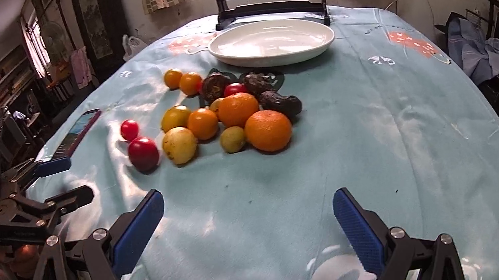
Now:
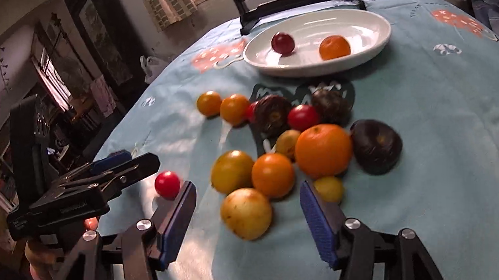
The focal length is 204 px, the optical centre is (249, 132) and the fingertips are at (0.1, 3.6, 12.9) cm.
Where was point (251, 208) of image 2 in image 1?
[182, 136]
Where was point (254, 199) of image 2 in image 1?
[185, 132]
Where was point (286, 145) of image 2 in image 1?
[216, 106]
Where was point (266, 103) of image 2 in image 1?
[211, 78]
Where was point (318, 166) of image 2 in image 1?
[231, 118]
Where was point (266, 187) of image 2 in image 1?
[196, 129]
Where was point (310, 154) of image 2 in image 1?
[226, 110]
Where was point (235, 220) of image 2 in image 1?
[169, 143]
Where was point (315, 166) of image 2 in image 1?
[229, 118]
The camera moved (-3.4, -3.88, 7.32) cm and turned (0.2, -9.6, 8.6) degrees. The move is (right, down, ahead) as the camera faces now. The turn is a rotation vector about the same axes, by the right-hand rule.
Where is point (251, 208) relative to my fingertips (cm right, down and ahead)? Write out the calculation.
In image 1: (182, 136)
Lens distortion: small
With the camera's turn undone = (182, 136) rotated by (-0.2, 9.6, -8.6) degrees = (219, 144)
Parallax in y = 144 - 208 = -64 px
Pixels from centre = 144 - 132 = 12 px
Depth = (focal length · move down - pixels from centre · move ahead) / parallax = (204 · (-3.88) - 12 · 7.32) / (-64) = (-791.52 - 87.84) / (-64) = -879.36 / (-64) = 13.7 cm
Right of the camera ≈ 0.2 cm
Down from the camera ≈ 5.4 cm
Offset = (right, down, depth) - fingertips = (0.2, 5.4, 13.7) - (0.1, 3.6, 12.9) = (0.1, 1.8, 0.8) cm
Between the fingers? no
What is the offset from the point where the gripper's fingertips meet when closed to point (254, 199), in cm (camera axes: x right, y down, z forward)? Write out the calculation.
In image 1: (185, 132)
Lens distortion: small
With the camera's turn undone = (185, 132) rotated by (-0.2, 9.6, -8.6) degrees = (222, 139)
Parallax in y = 139 - 199 = -60 px
Pixels from centre = 139 - 132 = 7 px
Depth = (focal length · move down - pixels from centre · move ahead) / parallax = (204 · (-3.88) - 7 · 7.32) / (-60) = (-791.52 - 51.24) / (-60) = -842.76 / (-60) = 14.0 cm
Right of the camera ≈ 0.3 cm
Down from the camera ≈ 4.8 cm
Offset = (right, down, depth) - fingertips = (0.3, 4.8, 14.0) - (0.1, 3.6, 12.9) = (0.2, 1.2, 1.1) cm
Between the fingers? maybe
